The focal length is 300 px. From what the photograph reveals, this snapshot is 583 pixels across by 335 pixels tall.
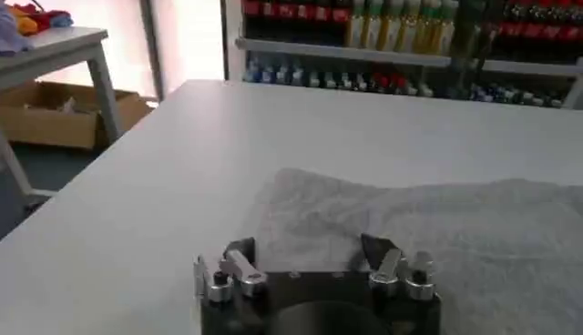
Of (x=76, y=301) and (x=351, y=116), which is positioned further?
(x=351, y=116)

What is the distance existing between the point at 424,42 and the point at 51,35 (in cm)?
126.1

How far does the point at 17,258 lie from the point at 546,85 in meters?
1.904

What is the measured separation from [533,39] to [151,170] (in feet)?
4.970

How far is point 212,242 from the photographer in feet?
0.760

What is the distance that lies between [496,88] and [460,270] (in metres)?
1.449

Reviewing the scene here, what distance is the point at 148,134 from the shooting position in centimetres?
37.2

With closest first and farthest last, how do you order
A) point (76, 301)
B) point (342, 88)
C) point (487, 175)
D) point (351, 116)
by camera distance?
point (76, 301) < point (487, 175) < point (351, 116) < point (342, 88)

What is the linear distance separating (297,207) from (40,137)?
198.6 centimetres

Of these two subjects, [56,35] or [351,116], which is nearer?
[351,116]

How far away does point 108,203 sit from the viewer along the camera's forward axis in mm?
261

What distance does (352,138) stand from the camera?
39.9 centimetres

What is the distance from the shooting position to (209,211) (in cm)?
26.1

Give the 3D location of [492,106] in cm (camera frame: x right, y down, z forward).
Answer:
(36.3, -11.7, 54.2)

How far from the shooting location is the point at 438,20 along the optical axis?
1.170m

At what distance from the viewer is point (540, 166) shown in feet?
1.219

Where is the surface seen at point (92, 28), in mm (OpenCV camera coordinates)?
(-611, -436, 910)

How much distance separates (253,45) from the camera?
1.233m

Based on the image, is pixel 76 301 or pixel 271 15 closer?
pixel 76 301

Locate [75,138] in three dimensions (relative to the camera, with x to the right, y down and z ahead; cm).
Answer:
(-120.2, -18.0, 164.9)

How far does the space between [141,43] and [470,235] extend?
6.960 feet

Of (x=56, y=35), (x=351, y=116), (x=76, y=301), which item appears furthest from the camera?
(x=56, y=35)

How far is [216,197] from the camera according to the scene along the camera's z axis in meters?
0.278
